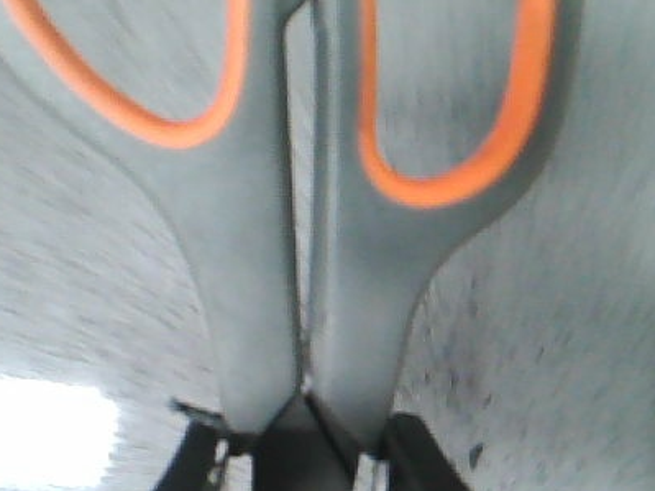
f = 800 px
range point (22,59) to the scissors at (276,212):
3 cm
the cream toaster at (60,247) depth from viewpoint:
not in view
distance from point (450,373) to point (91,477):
11 cm
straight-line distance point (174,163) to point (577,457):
20 cm
